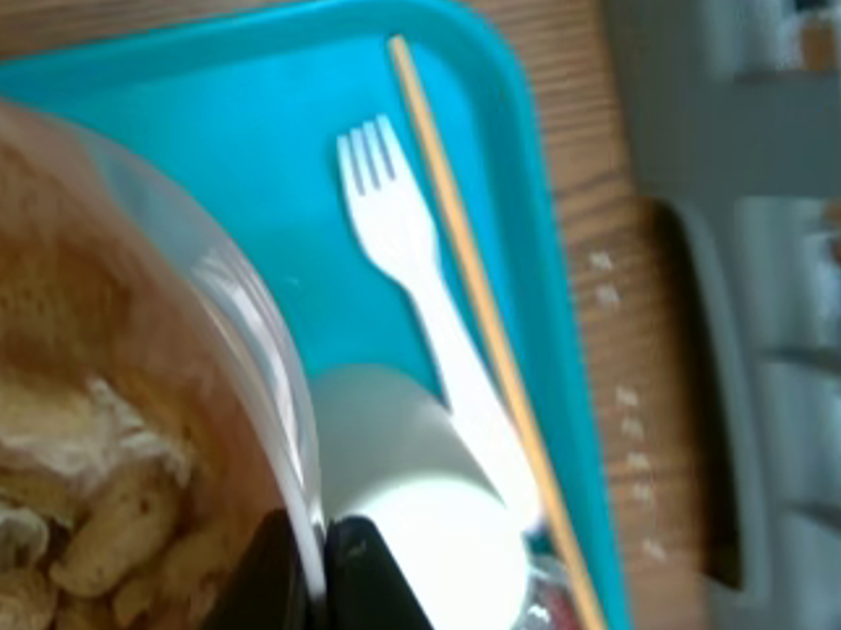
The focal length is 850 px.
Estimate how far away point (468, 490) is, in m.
0.217
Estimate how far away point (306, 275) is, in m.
0.287
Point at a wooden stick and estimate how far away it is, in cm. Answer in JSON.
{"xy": [453, 207], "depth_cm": 28.9}
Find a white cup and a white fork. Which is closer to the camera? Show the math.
White cup: pixel (406, 479), depth ≈ 21.5 cm
White fork: pixel (387, 210), depth ≈ 28.4 cm
Depths: 21.5 < 28.4
Closer: white cup
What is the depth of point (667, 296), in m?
0.312
